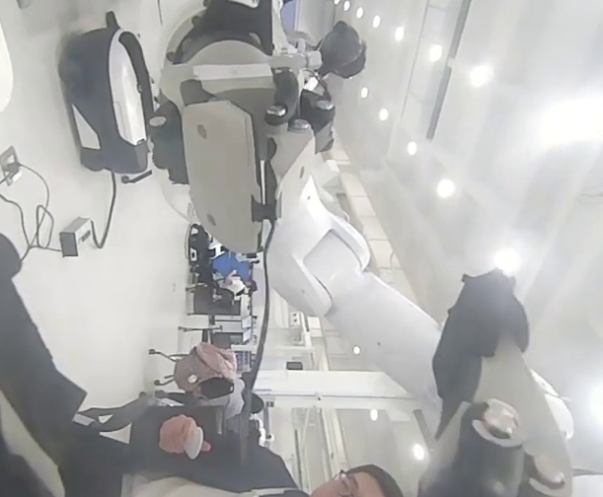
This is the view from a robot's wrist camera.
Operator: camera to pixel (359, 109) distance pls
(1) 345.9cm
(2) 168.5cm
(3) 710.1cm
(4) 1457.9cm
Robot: 3
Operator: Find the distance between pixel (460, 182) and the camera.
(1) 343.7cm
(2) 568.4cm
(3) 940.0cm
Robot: 2
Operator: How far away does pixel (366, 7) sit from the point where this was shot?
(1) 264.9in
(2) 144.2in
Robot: 1
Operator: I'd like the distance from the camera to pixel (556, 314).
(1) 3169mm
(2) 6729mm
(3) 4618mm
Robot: 3
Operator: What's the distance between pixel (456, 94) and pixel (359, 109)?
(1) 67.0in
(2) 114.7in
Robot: 1
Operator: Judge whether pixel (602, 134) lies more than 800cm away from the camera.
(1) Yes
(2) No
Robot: 2
